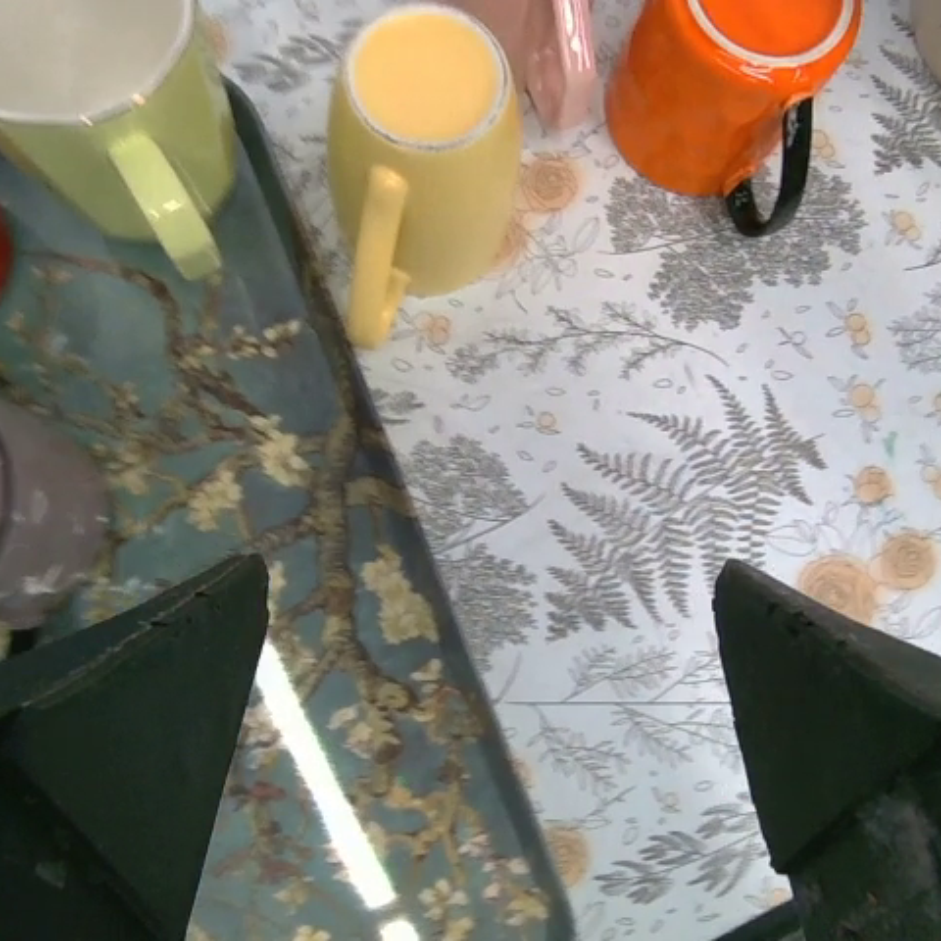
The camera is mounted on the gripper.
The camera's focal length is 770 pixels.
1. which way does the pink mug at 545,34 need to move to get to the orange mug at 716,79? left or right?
right
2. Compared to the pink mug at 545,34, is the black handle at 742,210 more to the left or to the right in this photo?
right
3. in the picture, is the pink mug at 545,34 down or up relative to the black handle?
up
